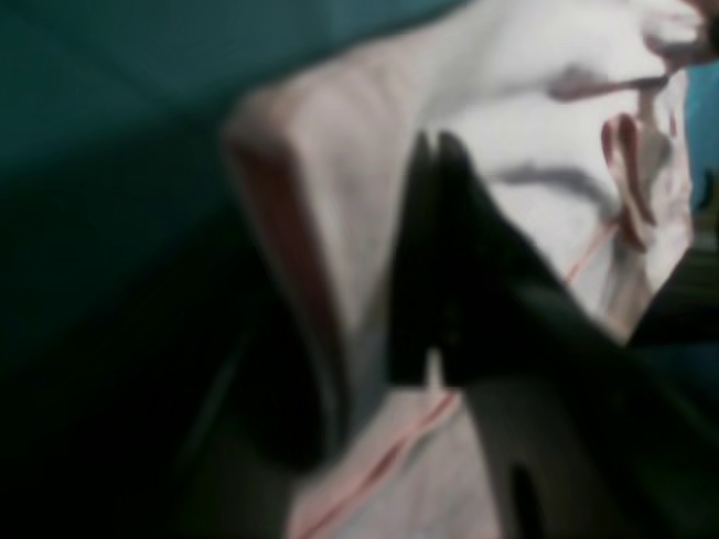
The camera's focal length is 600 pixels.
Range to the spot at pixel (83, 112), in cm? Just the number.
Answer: 16.7
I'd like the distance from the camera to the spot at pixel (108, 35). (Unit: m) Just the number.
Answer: 0.169
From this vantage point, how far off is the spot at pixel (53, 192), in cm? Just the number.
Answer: 16.5
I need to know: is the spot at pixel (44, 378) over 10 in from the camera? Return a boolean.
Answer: False
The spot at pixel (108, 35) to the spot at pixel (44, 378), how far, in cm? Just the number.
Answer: 9.6
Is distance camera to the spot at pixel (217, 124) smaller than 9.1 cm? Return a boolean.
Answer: False
